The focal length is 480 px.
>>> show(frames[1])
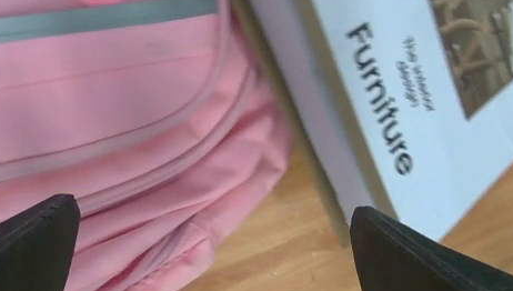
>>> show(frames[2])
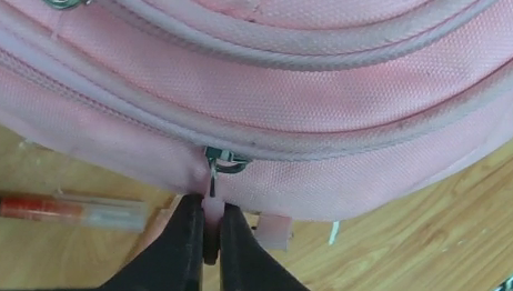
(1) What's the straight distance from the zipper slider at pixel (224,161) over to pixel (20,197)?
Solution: Around 0.137 m.
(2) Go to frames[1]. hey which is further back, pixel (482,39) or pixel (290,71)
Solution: Pixel (482,39).
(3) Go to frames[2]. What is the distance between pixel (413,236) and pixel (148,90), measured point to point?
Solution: Around 0.220 m.
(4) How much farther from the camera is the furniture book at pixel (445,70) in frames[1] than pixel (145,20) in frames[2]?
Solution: 0.148 m.
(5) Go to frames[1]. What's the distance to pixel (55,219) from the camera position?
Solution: Around 0.125 m.
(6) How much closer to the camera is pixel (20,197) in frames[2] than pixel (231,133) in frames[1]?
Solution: 0.035 m.
